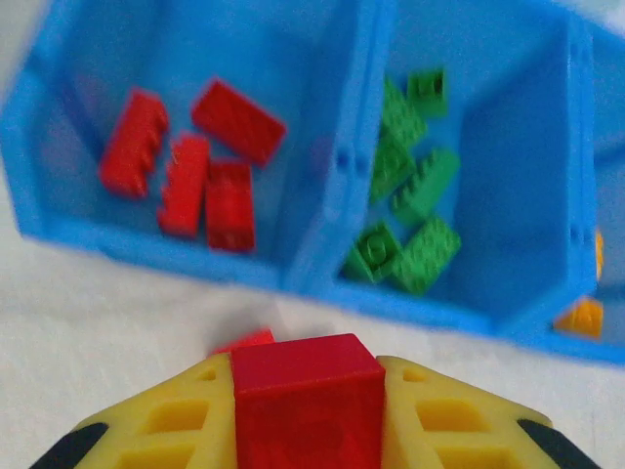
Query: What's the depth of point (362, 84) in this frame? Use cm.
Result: Roughly 20.8 cm
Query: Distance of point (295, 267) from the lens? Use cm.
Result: Roughly 21.1 cm
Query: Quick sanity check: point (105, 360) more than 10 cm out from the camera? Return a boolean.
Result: True
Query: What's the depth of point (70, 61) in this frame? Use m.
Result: Roughly 0.180 m
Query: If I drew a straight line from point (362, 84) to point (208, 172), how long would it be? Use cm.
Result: Roughly 11.8 cm
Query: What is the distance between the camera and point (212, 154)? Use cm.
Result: Roughly 28.4 cm
